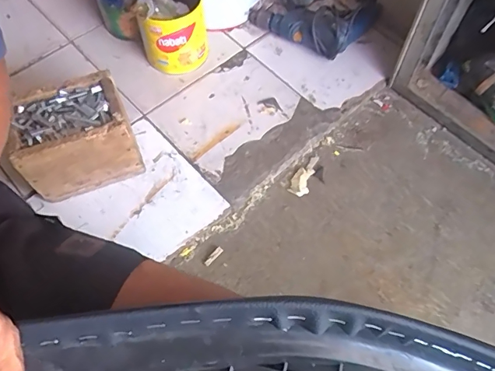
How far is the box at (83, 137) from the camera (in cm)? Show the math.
Endpoints: (7, 160), (128, 119)
Real span ≈ 24.1 cm
Span in the image = √((128 - 7)² + (160 - 119)²) = 128 px
Focal length ≈ 440 px
Distance = focal length · real span / span in the image = 440 · 24.1 / 128 = 82.8 cm
